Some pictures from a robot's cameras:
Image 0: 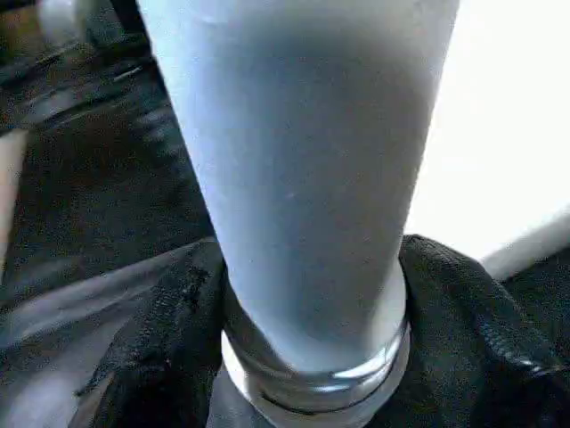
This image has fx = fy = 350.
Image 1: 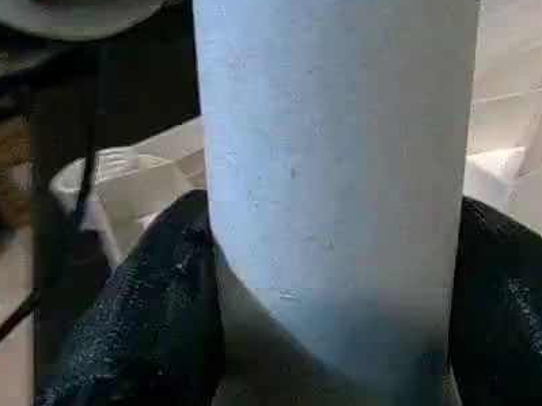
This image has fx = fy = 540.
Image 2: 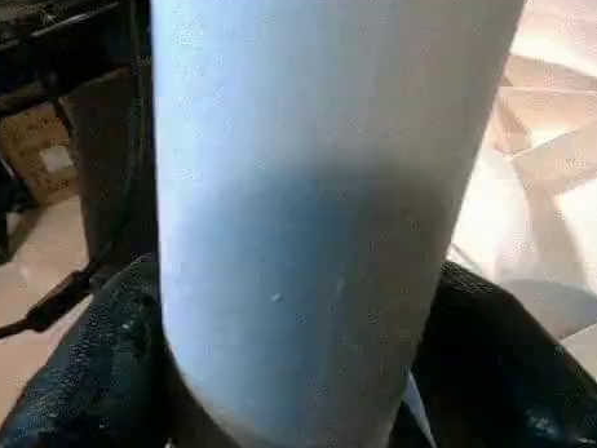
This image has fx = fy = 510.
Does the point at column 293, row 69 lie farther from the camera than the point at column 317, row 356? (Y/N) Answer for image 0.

N

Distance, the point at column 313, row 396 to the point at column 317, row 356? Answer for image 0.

About 1.3 cm, straight-line.

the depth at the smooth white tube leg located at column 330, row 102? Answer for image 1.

The depth is 6.7 cm.

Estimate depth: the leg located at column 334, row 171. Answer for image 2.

I'd estimate 5.5 cm.

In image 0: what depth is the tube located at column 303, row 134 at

Roughly 4.7 cm.

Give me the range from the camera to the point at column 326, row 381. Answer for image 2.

Roughly 7.0 cm from the viewpoint.

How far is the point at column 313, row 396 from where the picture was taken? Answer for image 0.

Somewhere near 8.7 cm.

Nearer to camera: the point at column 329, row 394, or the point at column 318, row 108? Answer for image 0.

The point at column 318, row 108 is closest.

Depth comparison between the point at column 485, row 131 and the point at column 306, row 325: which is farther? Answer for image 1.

That's the point at column 485, row 131.

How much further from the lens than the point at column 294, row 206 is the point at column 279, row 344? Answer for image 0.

Just about 2.7 cm.

